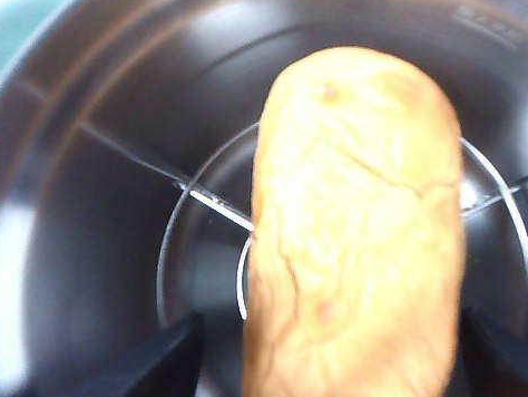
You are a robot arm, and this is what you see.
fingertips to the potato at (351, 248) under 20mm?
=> no
